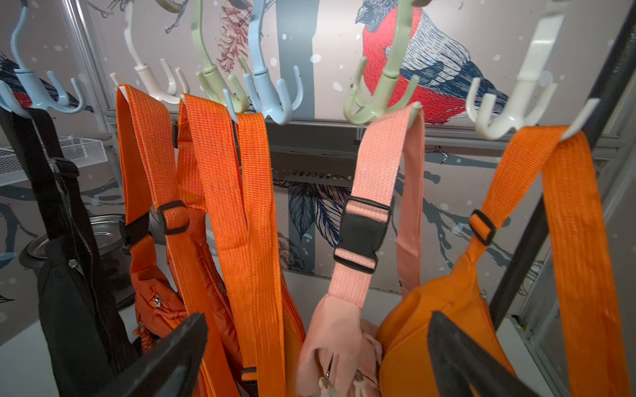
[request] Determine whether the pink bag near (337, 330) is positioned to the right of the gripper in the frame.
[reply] yep
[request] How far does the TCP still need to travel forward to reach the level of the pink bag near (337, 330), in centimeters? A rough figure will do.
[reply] 9 cm
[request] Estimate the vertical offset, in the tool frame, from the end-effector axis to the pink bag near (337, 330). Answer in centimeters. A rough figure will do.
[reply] down 14 cm
